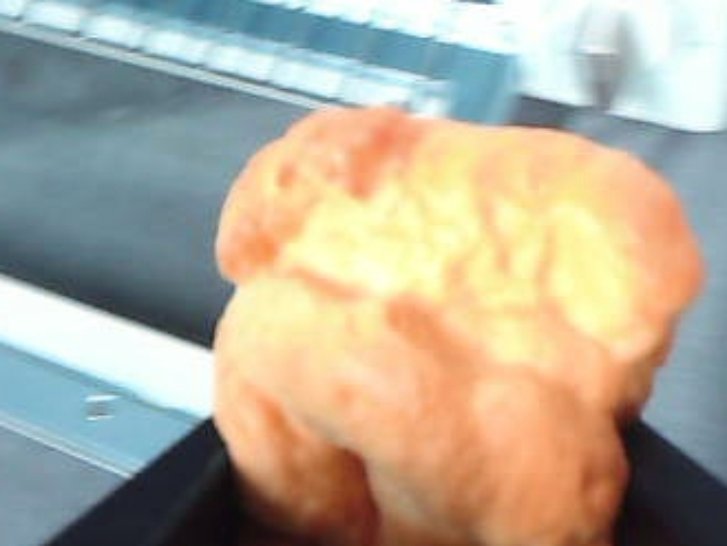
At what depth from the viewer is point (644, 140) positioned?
344 millimetres

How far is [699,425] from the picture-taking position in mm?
305

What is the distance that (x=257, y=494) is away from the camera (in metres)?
0.10

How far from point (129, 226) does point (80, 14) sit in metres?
0.10

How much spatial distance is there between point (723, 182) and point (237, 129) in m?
0.18

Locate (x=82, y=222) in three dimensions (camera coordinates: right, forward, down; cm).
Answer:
(-10.7, 38.8, -2.0)

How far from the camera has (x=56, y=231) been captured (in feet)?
1.28

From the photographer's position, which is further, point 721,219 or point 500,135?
point 721,219

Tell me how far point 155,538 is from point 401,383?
2.6cm

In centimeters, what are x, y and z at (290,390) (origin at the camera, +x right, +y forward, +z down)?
(-0.6, 8.8, 1.0)

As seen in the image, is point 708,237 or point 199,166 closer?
point 708,237

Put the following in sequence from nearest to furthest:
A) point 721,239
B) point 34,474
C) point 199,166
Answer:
point 721,239
point 34,474
point 199,166

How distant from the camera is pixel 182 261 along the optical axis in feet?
1.22

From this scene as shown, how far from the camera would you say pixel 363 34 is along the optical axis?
0.34 m

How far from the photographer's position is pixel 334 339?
0.283ft

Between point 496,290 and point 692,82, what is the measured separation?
22.1cm

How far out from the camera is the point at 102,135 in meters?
0.40
